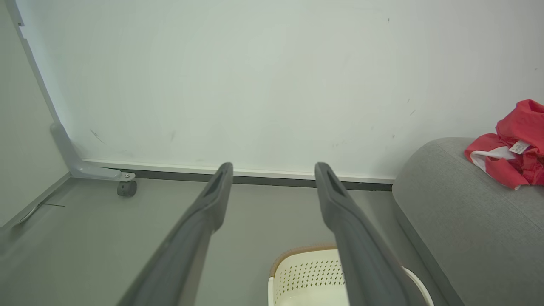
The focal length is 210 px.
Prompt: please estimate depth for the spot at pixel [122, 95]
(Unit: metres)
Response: 0.602 m

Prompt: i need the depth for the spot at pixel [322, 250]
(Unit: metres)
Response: 0.468 m

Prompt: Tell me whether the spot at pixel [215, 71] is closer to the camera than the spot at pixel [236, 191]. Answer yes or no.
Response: Yes

